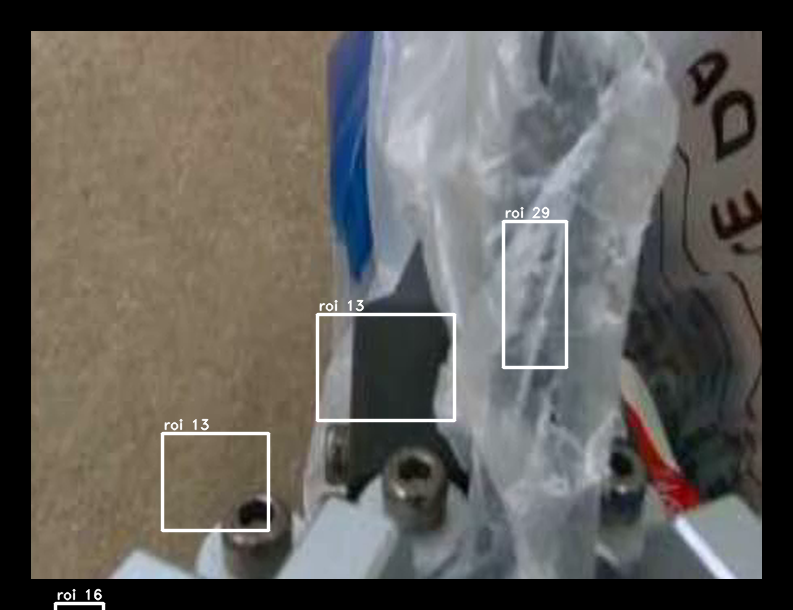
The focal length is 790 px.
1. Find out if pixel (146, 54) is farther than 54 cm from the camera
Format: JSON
{"value": false}
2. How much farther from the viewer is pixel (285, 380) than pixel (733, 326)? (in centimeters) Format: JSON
{"value_cm": 14.8}
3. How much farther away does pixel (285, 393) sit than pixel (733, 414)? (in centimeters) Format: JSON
{"value_cm": 13.1}
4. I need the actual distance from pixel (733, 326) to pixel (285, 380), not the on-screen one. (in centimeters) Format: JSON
{"value_cm": 22.4}
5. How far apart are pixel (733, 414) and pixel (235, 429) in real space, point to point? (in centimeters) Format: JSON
{"value_cm": 22.9}
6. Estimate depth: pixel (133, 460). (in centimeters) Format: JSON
{"value_cm": 37.0}
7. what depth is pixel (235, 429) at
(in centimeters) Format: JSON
{"value_cm": 38.9}
